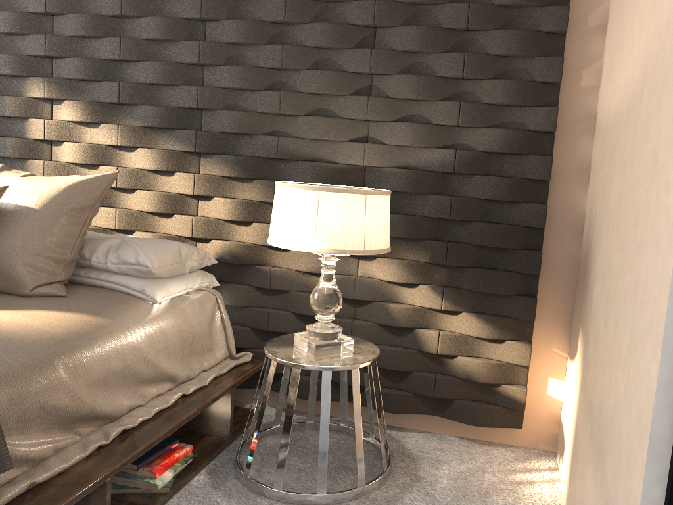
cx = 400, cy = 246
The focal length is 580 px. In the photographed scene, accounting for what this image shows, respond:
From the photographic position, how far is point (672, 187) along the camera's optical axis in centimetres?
108

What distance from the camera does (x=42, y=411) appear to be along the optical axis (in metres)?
1.60

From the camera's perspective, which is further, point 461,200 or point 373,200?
point 461,200

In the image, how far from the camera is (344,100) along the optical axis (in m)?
2.54

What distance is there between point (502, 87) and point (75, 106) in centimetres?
201

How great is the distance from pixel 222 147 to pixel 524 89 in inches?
54.1

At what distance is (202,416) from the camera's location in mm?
2407

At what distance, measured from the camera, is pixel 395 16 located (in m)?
2.45

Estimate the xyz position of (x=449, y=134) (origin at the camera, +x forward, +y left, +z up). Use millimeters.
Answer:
(2484, -214, 482)

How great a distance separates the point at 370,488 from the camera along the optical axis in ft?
6.96

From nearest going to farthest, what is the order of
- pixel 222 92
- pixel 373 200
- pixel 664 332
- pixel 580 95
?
pixel 664 332, pixel 373 200, pixel 580 95, pixel 222 92

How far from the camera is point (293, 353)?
2.16 m

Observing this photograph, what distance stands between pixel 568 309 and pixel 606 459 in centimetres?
114

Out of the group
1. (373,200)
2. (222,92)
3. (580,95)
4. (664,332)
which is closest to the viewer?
(664,332)

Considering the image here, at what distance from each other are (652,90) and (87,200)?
2019 millimetres

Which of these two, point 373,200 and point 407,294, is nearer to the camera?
point 373,200

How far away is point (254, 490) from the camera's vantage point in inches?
81.2

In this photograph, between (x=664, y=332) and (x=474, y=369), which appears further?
(x=474, y=369)

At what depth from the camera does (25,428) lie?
156 centimetres

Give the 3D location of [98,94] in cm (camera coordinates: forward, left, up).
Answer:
(276, 144, 73)

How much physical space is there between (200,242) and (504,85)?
1.57 m

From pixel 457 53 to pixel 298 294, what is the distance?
1269mm

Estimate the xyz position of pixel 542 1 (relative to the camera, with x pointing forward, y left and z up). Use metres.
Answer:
(2.34, -0.58, 0.99)
